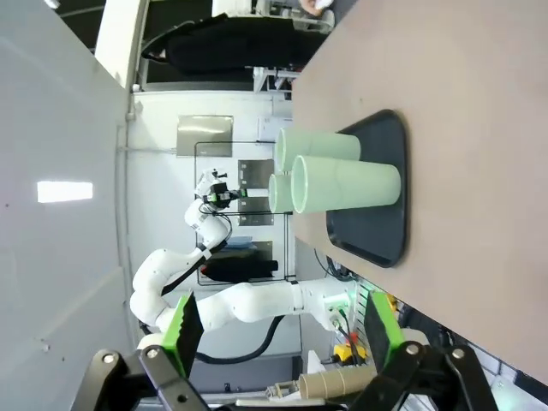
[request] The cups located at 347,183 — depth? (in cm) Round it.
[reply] 43 cm
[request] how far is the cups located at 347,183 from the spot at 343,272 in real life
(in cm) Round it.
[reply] 59 cm
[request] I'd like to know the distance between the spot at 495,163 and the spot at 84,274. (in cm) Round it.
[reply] 337 cm
